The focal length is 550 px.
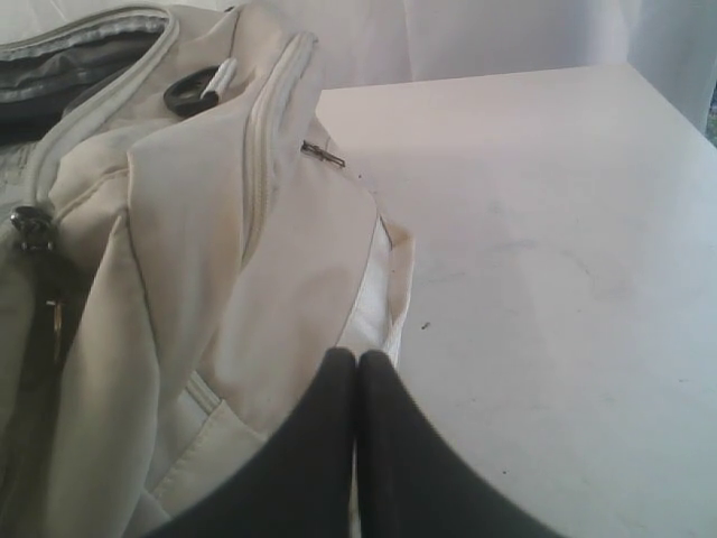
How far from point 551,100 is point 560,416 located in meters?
0.425

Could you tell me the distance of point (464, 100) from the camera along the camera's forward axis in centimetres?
65.7

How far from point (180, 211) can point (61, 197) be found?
0.141 ft

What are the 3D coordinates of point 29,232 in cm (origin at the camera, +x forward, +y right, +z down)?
(19.5, -11.5, -0.4)

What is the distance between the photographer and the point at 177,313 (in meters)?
0.191

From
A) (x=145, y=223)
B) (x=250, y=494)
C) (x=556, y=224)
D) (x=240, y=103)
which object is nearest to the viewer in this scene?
(x=250, y=494)

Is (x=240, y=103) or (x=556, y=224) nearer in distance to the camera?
(x=240, y=103)

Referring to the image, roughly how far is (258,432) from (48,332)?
11.0 centimetres

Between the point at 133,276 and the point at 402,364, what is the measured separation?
0.199 meters

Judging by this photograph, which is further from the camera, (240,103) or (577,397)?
(577,397)

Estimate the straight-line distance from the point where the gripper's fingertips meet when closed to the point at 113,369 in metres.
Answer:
0.102

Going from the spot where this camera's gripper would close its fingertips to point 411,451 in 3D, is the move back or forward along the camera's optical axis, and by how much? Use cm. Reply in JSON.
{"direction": "back", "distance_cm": 4.1}

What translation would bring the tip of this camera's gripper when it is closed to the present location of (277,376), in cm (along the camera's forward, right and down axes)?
(16.7, -4.1, 3.6)

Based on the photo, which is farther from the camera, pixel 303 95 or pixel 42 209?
pixel 303 95

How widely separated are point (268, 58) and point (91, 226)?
0.141 meters

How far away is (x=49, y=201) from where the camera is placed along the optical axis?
196mm

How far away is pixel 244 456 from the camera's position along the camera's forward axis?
25.4cm

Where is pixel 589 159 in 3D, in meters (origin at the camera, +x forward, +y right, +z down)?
(0.508, 0.213, -0.077)

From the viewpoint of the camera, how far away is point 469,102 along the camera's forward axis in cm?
64.9

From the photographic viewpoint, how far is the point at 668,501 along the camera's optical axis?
0.839ft

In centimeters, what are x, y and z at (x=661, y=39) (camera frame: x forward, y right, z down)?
(71.9, 39.3, -26.4)

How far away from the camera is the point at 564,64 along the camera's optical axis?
77.0 cm

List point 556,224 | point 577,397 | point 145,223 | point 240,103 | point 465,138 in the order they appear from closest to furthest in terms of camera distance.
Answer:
point 145,223, point 240,103, point 577,397, point 556,224, point 465,138

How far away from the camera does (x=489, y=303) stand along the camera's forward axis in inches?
14.74

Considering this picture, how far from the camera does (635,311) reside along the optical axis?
0.352m

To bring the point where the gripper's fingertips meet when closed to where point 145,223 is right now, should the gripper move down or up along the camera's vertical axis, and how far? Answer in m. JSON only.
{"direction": "up", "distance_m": 0.039}

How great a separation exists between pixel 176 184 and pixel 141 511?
122mm
